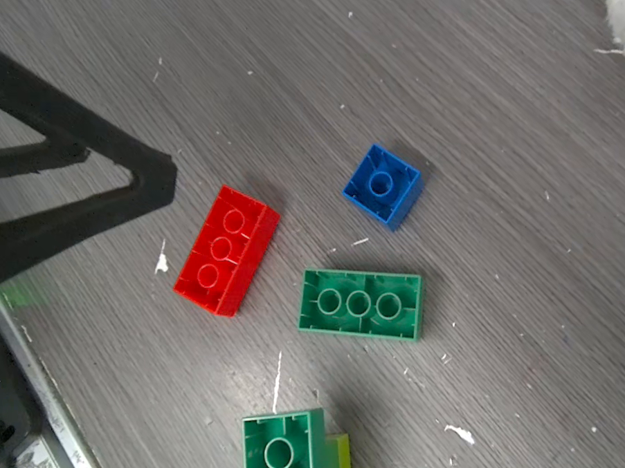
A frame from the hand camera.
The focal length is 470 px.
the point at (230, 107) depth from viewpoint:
32.1 centimetres
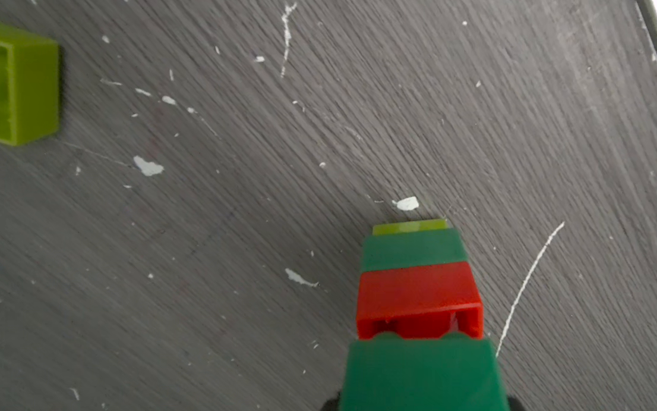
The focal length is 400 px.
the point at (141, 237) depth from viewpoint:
19.4 centimetres
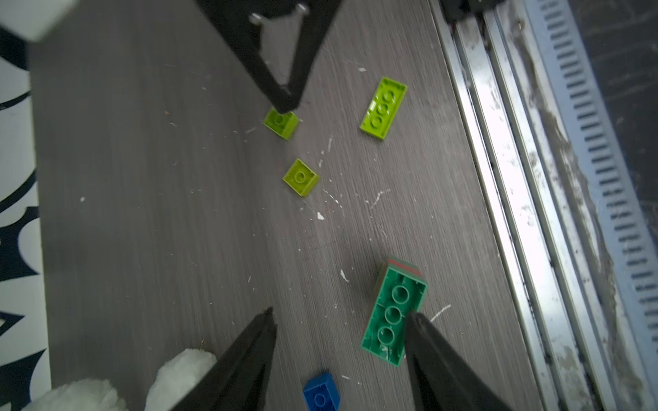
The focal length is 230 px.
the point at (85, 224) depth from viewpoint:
38.7 centimetres
